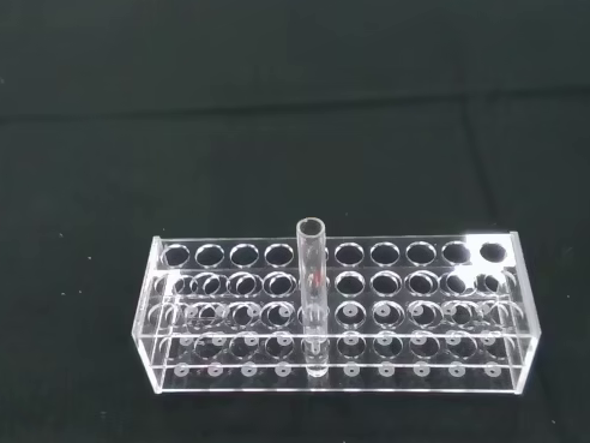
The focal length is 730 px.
Prompt: Which object, point column 433, row 169 or point column 319, row 313, has more distance to the camera?
Response: point column 433, row 169

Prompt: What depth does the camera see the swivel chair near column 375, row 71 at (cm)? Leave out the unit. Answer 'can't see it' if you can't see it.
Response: can't see it

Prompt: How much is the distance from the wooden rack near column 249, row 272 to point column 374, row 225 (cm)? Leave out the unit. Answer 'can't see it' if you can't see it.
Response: can't see it

Prompt: Point to the tube. Answer 'can't see it' if you can't see it.
Response: column 311, row 295

Prompt: Point to a rack. Answer 'can't see it' if you can't see it.
Response: column 335, row 313

Prompt: Given 60cm, is point column 37, row 48 nearer the camera than that?
Response: No

